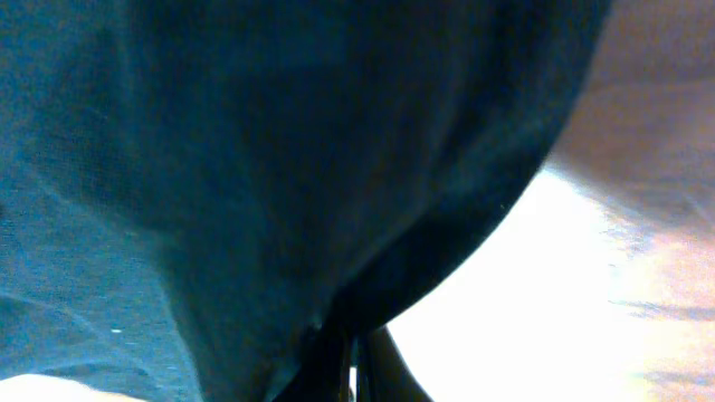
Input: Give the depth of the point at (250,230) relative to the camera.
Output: ~86 mm
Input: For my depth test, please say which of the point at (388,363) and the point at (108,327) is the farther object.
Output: the point at (108,327)
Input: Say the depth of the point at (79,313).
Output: ~120 mm
